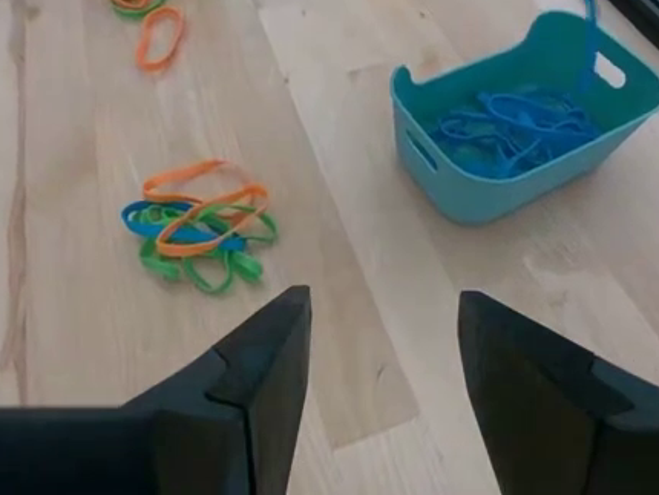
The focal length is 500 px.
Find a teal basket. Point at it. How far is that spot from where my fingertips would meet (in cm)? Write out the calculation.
Where the fingertips would meet: at (390, 306), depth ≈ 10.9 cm
Teal basket: at (543, 63), depth ≈ 35.3 cm
Ahead = object depth - fingertip depth = 35.3 - 10.9 = 24.4 cm
Right of the fingertips ≈ 13.3 cm
Down from the fingertips ≈ -13.2 cm
Distance = √(ahead² + right² + down²) = √(24.4² + 13.3² + (-13.2)²) = 30.8 cm
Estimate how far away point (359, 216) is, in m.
0.313
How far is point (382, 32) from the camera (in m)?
0.410
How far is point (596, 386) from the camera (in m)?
0.065
